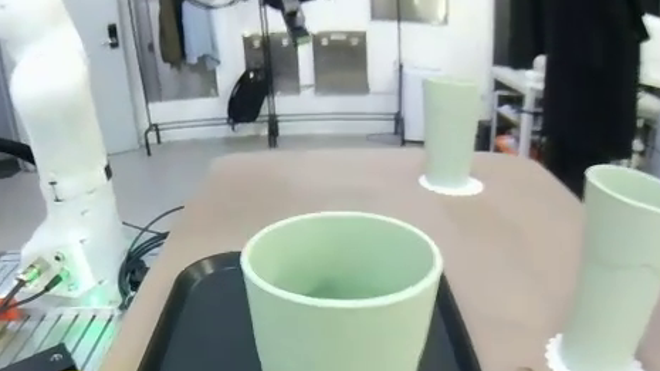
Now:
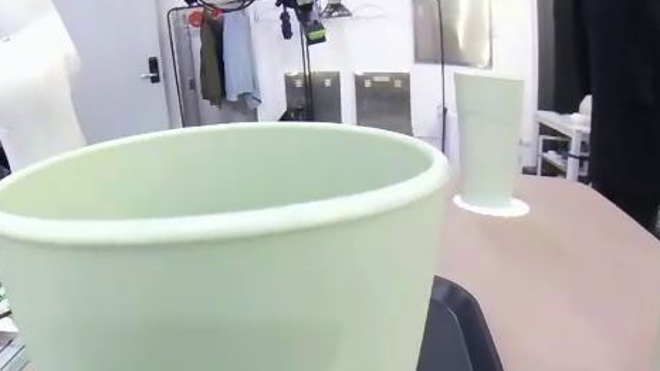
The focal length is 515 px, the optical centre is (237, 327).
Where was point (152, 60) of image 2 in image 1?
[111, 26]
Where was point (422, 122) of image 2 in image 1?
[378, 78]
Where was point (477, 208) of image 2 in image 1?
[439, 188]
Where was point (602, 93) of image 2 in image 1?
[555, 56]
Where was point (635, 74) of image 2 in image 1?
[586, 40]
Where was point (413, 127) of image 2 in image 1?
[370, 82]
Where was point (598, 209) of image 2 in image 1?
[542, 183]
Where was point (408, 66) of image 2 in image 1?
[364, 24]
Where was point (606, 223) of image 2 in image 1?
[548, 197]
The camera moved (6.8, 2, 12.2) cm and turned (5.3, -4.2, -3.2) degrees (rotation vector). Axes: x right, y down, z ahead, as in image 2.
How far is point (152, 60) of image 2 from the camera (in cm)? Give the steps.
Match in image 1: (111, 26)
Lens distortion: too large to triangulate
Depth by eye ~ 360.7 cm
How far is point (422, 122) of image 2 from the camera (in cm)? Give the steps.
Match in image 1: (378, 78)
Lens distortion: too large to triangulate
Depth by eye ~ 343.1 cm
